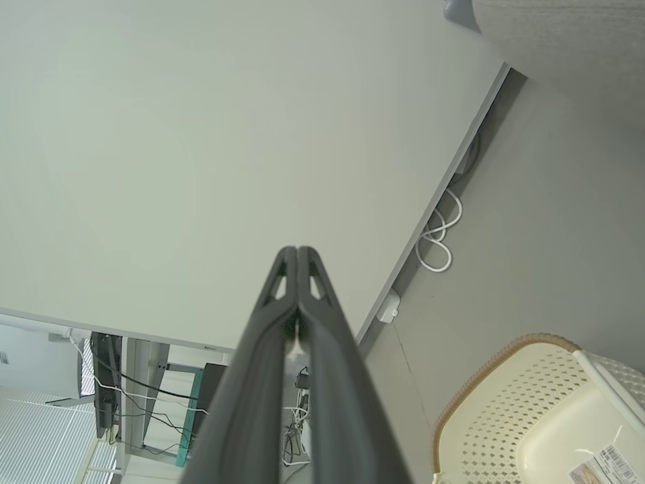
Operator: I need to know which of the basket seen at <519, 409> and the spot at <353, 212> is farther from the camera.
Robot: spot at <353, 212>
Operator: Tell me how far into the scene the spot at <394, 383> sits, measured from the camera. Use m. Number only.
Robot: 0.891
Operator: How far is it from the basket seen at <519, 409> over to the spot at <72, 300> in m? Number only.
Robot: 0.987
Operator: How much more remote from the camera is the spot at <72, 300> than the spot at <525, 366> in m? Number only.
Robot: 0.371
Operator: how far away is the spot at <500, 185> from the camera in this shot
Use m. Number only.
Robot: 0.697
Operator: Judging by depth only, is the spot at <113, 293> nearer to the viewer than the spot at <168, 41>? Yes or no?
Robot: No.
